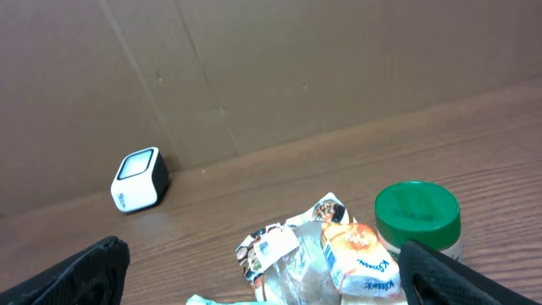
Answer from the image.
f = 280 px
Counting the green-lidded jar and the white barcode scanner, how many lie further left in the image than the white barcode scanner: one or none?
None.
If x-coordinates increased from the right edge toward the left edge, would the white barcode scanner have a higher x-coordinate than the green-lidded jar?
Yes.
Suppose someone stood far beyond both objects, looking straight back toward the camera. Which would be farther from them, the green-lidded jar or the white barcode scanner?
The green-lidded jar.
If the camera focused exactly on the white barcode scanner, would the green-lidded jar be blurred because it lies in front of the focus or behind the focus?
In front of the focus.
